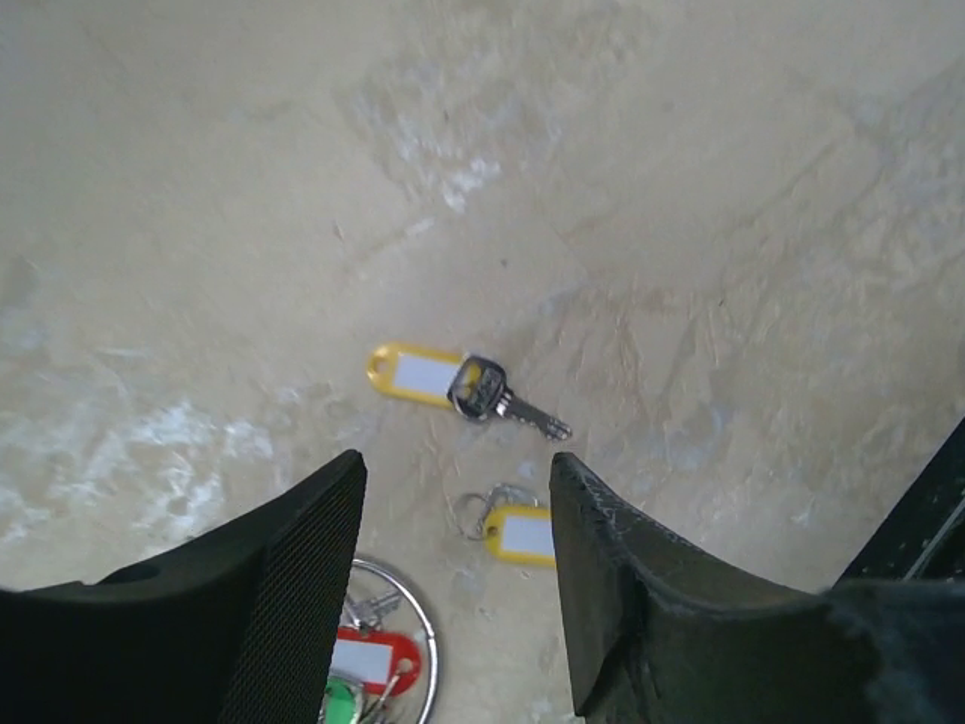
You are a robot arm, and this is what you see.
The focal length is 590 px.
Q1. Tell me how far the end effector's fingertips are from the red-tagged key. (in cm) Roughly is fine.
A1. 12

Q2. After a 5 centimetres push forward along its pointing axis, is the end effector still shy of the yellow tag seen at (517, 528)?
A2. No.

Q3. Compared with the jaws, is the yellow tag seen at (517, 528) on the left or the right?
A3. right

